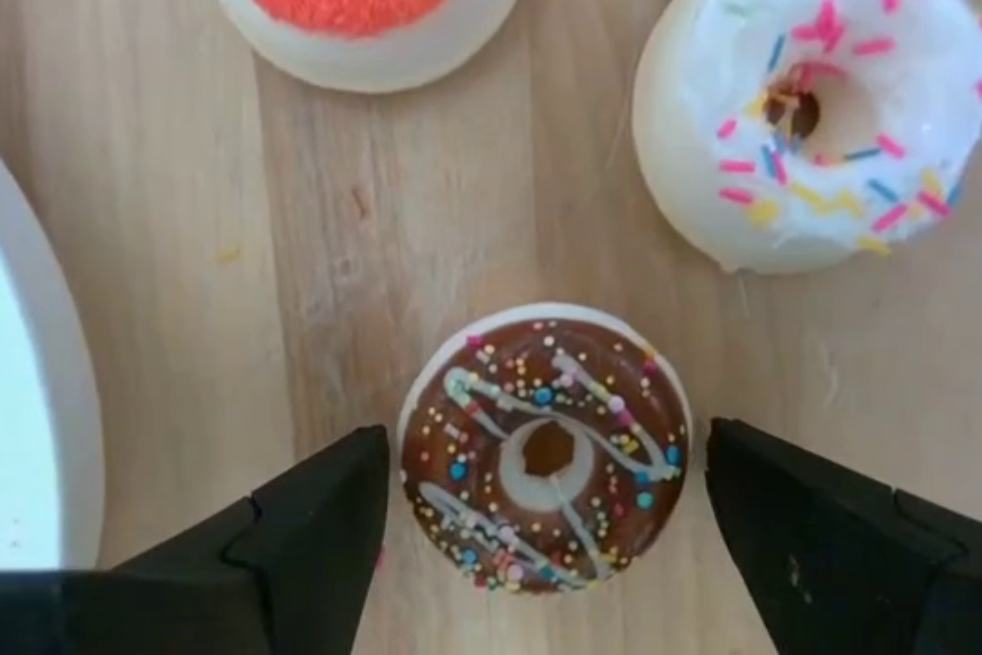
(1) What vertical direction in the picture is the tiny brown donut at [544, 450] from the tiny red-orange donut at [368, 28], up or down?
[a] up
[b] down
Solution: [b] down
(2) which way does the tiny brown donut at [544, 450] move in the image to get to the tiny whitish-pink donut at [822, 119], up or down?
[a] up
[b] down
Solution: [a] up
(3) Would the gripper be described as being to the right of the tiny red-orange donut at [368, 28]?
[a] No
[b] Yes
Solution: [b] Yes
